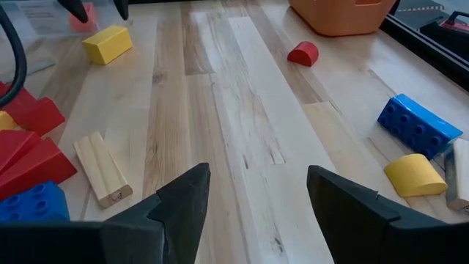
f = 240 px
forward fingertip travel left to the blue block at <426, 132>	113 millimeters.
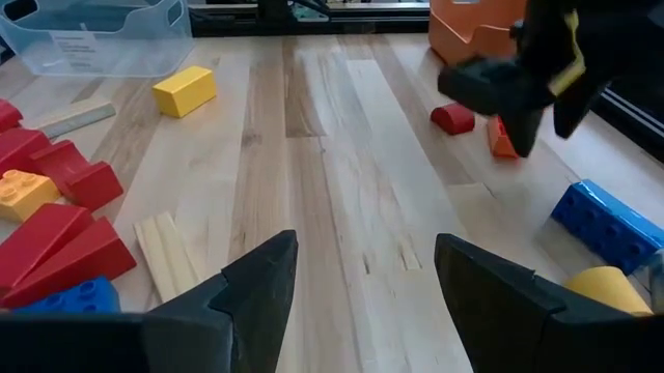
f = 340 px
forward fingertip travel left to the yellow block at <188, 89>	270 millimeters.
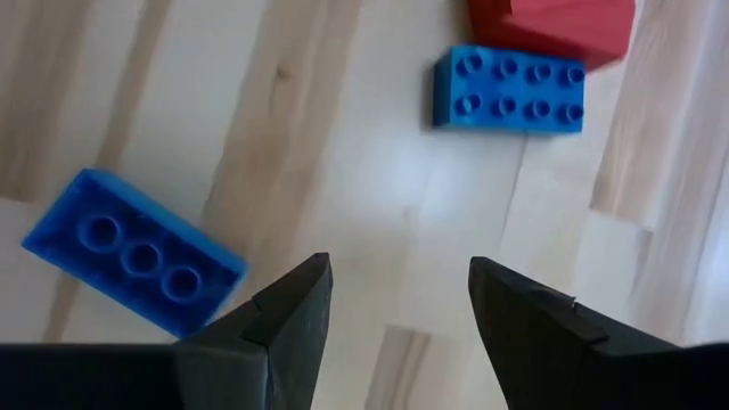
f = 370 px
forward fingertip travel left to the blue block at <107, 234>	21 millimeters.
